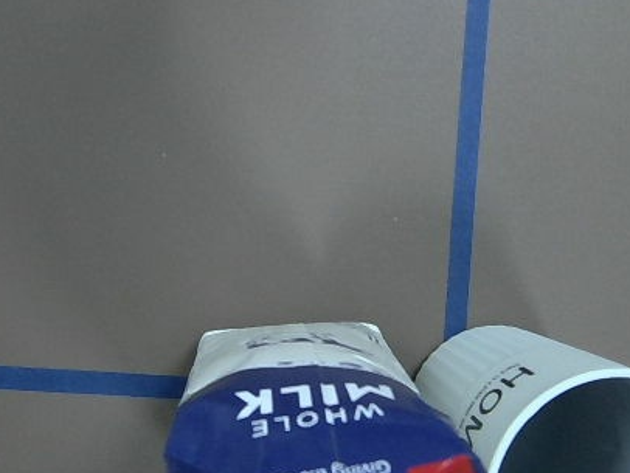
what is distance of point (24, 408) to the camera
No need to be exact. approximately 0.30 m
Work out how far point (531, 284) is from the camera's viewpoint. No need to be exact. approximately 0.33 m
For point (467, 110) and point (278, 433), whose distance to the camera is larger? point (467, 110)
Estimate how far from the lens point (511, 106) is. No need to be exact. approximately 0.32 m
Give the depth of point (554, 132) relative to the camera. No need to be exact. approximately 0.32 m
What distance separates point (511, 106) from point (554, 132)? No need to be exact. approximately 0.02 m
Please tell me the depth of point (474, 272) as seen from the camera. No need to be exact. approximately 0.32 m
